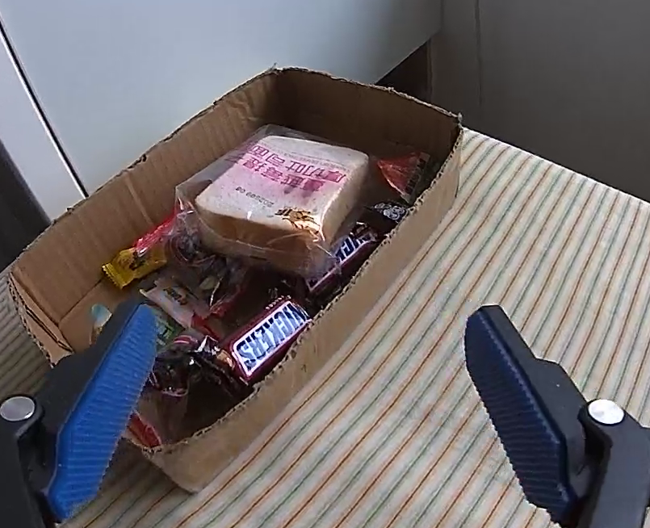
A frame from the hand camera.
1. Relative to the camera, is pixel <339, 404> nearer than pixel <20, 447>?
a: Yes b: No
b
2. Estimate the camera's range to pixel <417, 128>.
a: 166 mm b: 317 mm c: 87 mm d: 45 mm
b
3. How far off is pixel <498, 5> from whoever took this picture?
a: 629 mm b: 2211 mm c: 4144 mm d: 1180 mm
a
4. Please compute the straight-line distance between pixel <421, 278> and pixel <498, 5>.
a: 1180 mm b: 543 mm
b
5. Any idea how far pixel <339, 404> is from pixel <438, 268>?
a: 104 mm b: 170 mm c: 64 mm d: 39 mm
a
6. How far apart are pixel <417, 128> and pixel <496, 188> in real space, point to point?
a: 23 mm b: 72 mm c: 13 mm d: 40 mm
b
